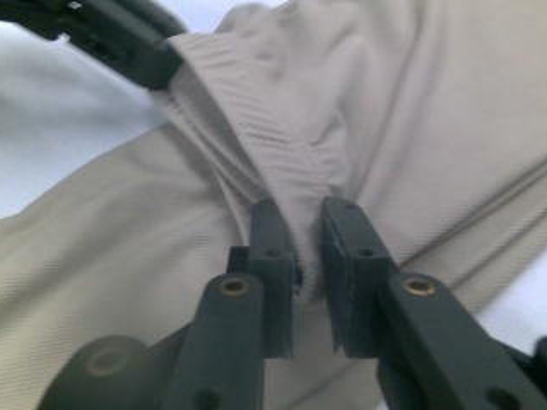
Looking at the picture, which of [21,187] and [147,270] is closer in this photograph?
[147,270]

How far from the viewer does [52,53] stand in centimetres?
20.2

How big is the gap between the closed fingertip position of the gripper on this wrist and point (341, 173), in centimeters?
2.6

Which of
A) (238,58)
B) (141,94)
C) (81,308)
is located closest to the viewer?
(81,308)

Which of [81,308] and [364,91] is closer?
[81,308]

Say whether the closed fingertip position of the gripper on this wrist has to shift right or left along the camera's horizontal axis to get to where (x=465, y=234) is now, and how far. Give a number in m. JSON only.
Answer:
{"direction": "right", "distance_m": 0.053}

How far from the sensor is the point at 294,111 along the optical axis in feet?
0.451

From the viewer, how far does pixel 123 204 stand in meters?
0.127

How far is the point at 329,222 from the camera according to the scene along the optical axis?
9.1 centimetres

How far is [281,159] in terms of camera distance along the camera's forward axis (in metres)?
0.113

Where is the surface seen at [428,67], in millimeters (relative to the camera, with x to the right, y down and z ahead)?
(71, -63, 170)

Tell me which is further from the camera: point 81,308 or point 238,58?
point 238,58

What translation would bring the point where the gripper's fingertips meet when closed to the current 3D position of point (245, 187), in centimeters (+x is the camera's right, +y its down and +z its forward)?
(-1.7, -1.2, 1.1)

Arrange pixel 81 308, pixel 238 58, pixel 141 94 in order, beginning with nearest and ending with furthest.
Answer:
pixel 81 308 → pixel 238 58 → pixel 141 94

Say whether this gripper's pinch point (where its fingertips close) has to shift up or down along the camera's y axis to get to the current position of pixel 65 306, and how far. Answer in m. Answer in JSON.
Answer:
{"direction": "down", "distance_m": 0.023}

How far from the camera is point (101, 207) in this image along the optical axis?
125mm

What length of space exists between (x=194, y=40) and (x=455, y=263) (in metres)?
0.116

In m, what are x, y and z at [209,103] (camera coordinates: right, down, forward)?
(-0.023, -0.037, 0.134)

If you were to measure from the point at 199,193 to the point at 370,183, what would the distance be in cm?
6.1

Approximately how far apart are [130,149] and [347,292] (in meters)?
0.114

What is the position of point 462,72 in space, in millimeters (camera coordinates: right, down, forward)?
(87, -61, 170)

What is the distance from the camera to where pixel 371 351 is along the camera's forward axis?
0.073 m

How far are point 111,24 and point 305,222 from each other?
104mm

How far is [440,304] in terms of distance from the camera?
0.198 ft

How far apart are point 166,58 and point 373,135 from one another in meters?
0.082

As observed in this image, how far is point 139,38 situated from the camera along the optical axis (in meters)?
0.129

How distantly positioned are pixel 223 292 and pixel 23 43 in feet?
0.739
